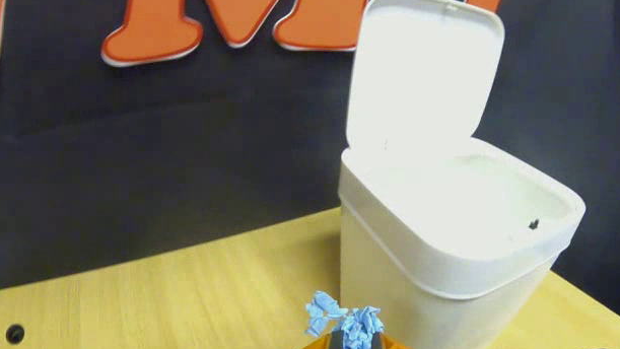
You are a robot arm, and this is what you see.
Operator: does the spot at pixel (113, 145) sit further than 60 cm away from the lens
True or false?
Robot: false
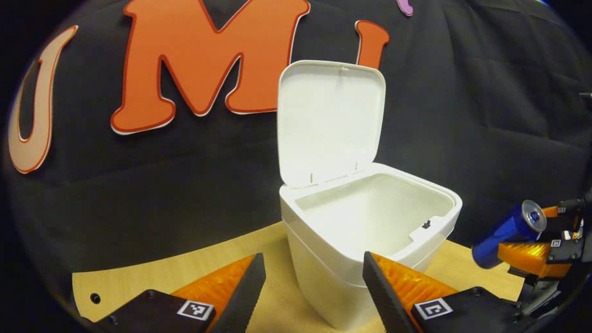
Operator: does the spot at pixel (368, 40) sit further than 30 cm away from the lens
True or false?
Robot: true
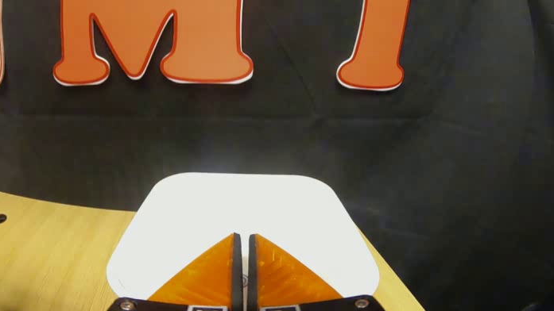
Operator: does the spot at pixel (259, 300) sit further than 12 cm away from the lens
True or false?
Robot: false
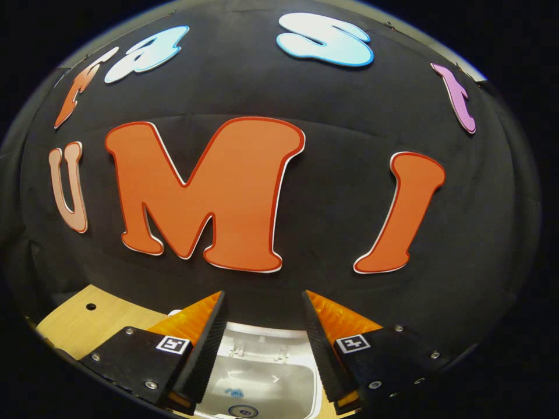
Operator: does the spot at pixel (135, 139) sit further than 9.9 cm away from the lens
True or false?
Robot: true
